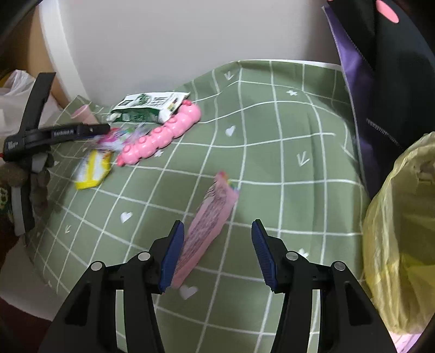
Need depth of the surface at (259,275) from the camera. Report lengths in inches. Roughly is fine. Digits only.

5

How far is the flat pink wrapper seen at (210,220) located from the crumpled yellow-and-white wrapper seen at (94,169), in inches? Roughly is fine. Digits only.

8

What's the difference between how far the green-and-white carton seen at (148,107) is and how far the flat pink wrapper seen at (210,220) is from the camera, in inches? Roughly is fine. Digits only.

4

